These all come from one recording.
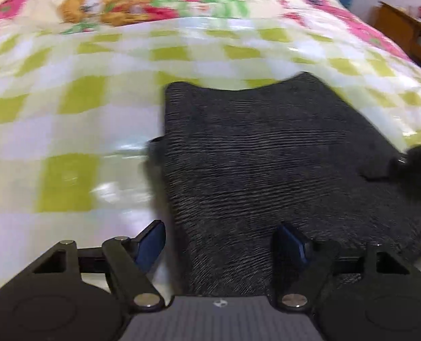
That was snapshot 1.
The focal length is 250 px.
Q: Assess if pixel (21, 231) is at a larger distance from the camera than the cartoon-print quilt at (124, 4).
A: No.
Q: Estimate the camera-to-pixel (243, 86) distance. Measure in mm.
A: 290
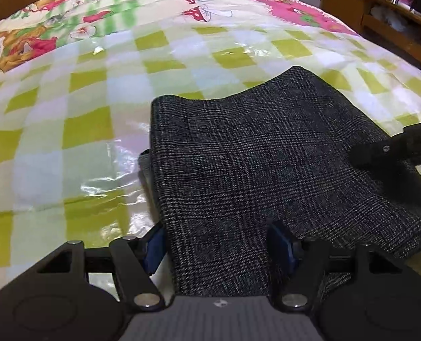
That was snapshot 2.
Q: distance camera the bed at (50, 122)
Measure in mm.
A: 239
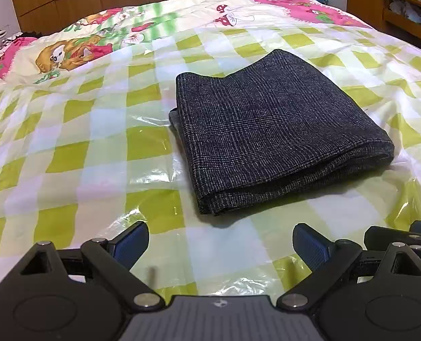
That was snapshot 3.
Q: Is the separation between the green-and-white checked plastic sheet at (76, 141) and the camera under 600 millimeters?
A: Yes.
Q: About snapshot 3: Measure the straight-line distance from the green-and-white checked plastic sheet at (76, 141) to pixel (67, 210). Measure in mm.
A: 115
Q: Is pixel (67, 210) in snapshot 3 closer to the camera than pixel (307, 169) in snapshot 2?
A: No.
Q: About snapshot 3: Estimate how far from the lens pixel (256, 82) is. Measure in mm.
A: 299
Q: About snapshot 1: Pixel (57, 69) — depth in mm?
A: 265
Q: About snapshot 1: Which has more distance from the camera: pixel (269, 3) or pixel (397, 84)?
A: pixel (269, 3)
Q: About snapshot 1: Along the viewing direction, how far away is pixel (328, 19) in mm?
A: 606
